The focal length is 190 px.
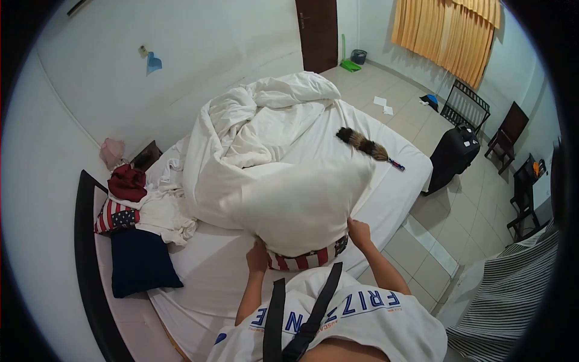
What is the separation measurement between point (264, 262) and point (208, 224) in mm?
482

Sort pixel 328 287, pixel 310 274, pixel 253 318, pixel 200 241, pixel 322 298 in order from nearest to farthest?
pixel 253 318, pixel 322 298, pixel 328 287, pixel 310 274, pixel 200 241

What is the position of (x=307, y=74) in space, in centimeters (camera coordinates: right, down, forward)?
(17.8, -76.2, 114.0)

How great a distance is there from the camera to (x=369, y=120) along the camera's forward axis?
110.9cm

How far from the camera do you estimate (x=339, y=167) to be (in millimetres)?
464

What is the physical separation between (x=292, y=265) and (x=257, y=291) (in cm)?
23.5

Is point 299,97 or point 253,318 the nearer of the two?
point 253,318

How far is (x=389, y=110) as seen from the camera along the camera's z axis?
195.8cm

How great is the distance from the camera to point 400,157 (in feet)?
3.089

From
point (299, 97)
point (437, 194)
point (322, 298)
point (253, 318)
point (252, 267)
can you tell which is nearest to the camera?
point (253, 318)

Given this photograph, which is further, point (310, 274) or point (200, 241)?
point (200, 241)

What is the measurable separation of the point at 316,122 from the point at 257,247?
90.5 centimetres

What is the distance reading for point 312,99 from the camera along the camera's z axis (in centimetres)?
115.8

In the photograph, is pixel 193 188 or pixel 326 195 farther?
pixel 193 188

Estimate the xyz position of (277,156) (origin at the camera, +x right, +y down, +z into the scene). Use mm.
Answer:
(-29, -147, 1030)

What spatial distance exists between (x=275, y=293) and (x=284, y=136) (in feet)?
2.916

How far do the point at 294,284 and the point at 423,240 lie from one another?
1499 mm

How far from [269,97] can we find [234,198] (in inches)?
37.34

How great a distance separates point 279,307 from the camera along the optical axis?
0.256 meters

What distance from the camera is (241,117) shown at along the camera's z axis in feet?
3.576

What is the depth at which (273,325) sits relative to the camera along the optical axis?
209 mm

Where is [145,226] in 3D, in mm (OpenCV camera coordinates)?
(-792, 255, 831)

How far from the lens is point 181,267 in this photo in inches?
31.33
